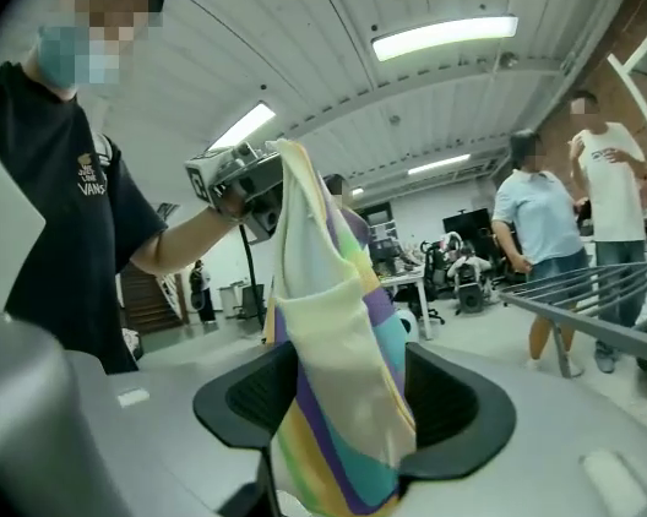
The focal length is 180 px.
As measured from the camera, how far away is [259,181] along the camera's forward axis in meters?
0.193

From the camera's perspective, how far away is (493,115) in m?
1.744

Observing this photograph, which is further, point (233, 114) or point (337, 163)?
point (337, 163)

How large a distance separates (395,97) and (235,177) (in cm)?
224.5

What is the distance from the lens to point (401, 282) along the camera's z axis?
1.846m

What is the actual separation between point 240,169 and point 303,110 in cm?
231.3

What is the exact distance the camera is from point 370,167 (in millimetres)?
3480

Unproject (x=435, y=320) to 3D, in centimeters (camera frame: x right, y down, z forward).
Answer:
(152.0, 87.0, 220.7)

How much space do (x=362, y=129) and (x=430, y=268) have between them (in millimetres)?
2182

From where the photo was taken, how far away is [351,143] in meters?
2.642

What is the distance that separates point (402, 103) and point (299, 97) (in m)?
1.283

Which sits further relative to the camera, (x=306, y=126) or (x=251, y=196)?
(x=306, y=126)

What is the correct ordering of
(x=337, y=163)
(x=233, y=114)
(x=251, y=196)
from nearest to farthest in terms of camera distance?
(x=251, y=196), (x=233, y=114), (x=337, y=163)

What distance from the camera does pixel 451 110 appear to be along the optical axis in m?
1.818

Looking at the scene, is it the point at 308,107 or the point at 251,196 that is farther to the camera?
the point at 308,107

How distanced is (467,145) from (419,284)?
3133mm

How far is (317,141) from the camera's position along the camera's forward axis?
8.182 ft

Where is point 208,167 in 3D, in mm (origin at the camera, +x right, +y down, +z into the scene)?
(-149, -115, 209)

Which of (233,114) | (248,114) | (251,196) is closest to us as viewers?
(251,196)

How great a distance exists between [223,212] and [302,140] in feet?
7.927

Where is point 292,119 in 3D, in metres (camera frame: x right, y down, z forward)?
(-0.425, -1.696, 1.965)

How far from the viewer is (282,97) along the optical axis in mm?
1600

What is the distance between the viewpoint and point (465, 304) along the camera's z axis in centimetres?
206.3
